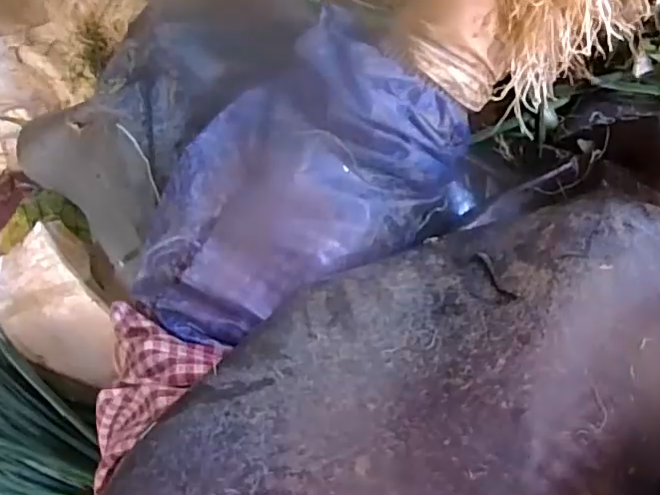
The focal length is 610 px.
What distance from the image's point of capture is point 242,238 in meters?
0.32

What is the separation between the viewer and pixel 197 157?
319mm

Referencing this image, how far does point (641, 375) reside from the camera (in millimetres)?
208

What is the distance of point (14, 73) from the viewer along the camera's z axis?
0.83 meters

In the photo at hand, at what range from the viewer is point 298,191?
0.30 m

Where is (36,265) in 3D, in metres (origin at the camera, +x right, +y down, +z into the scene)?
(-0.414, 0.044, 0.781)

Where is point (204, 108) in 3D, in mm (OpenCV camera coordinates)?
(-77, -77, 354)

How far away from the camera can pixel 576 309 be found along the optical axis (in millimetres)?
231

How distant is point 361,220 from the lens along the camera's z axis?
0.31m

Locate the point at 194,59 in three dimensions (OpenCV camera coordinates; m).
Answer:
(-0.086, -0.106, 0.354)

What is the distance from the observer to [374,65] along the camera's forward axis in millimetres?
295

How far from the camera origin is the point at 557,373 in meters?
0.21
